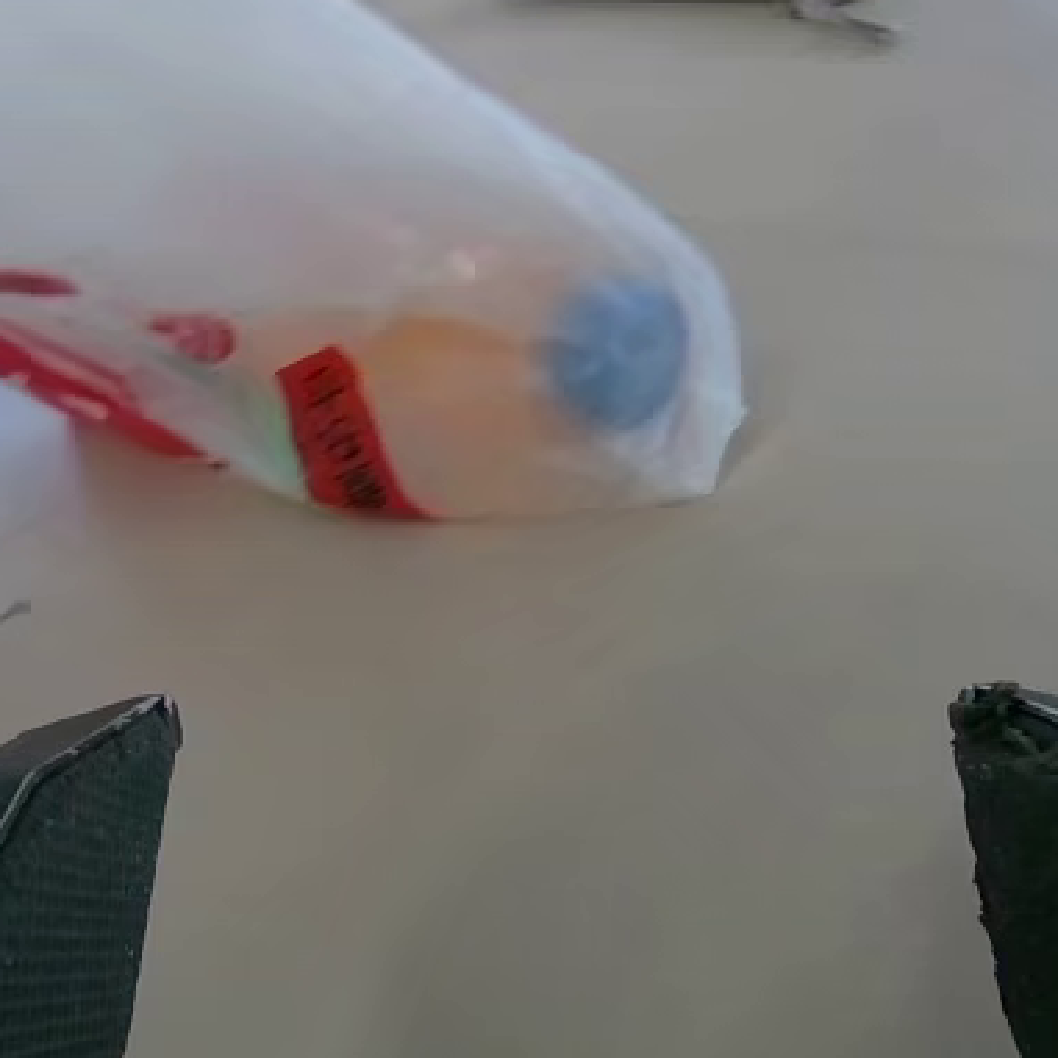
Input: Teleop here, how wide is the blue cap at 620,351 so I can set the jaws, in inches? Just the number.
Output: 1.1
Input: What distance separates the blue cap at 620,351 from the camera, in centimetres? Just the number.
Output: 20.7
